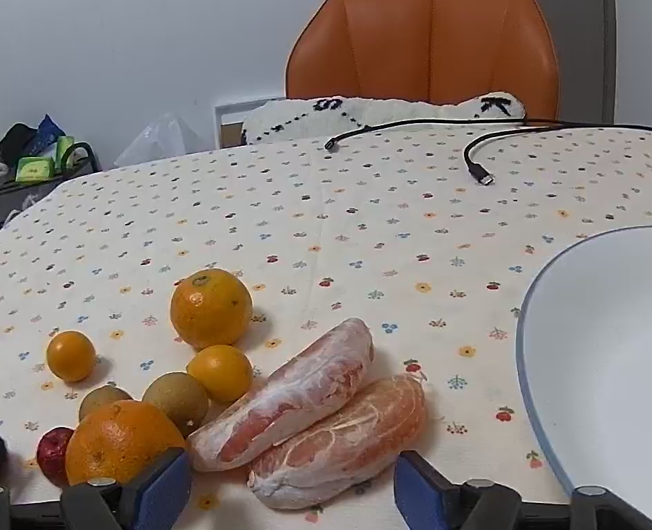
From the camera, how far is the surface at (183, 50)?

Estimated at 63.5 in.

What's farther from the viewpoint: the surface at (117, 216) or the surface at (237, 384)?

Farther: the surface at (117, 216)

How far away does the surface at (339, 27) sit from the point where this was shot?

I'd say 34.2 in.

Assess if the surface at (585, 22) is at a larger distance from the camera than the surface at (415, 440).

Yes.

